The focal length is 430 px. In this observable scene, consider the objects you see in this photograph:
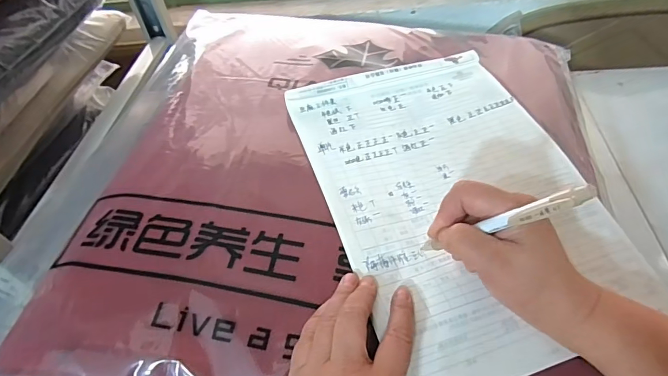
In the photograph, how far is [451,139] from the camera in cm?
39.5

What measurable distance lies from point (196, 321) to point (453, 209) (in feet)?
0.616

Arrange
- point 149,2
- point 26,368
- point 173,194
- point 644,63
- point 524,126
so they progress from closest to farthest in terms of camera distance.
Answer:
point 26,368 < point 173,194 < point 524,126 < point 149,2 < point 644,63

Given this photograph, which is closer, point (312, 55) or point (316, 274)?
point (316, 274)

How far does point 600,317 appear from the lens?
250 millimetres

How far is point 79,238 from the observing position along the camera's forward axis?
1.087ft

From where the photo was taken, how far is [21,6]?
1.755 feet

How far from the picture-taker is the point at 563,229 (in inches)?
13.12

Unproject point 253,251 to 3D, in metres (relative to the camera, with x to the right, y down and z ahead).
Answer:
(-0.060, 0.048, 0.321)

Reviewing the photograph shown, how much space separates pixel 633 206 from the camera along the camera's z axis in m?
0.582

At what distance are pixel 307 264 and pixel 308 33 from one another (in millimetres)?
335

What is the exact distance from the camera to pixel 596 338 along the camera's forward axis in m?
0.249

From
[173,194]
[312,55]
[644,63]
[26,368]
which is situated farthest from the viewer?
[644,63]

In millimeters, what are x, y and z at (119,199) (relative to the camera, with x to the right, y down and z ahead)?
(-178, 9, 356)

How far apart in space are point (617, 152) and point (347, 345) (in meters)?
0.592

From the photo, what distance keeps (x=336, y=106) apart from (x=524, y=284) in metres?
0.241

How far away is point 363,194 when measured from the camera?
13.91 inches

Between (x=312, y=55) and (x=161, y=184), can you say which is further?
(x=312, y=55)

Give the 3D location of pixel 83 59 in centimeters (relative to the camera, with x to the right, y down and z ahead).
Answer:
(-39.3, -20.1, 67.2)

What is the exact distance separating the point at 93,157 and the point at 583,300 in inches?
21.71

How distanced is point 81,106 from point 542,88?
2.401ft

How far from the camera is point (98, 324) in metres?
0.288
